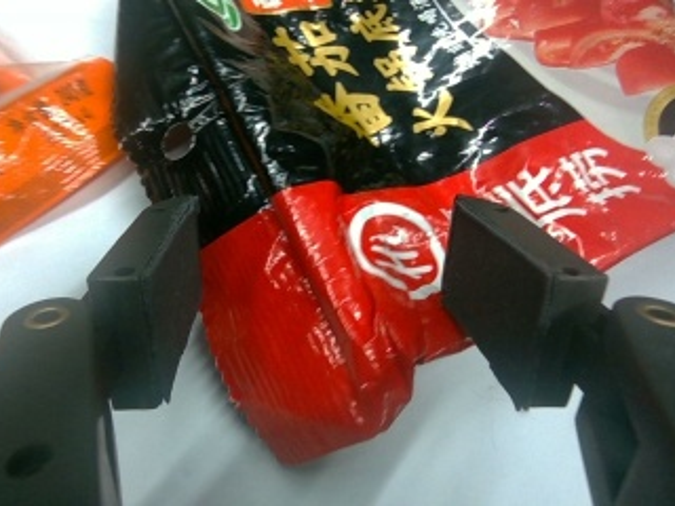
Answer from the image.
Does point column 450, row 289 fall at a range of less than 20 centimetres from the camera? yes
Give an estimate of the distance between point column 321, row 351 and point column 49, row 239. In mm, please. 74
